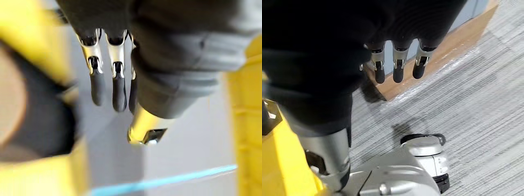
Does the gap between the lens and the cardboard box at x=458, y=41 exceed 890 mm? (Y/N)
N
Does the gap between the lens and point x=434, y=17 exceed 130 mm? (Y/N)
N
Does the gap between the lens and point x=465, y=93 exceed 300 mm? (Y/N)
Y
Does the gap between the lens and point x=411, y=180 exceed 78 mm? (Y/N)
Y
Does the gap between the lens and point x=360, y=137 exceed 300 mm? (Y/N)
Y
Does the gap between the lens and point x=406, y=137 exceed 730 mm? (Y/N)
N
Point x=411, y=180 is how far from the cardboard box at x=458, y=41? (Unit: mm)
564 mm
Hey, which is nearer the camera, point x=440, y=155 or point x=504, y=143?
point x=440, y=155
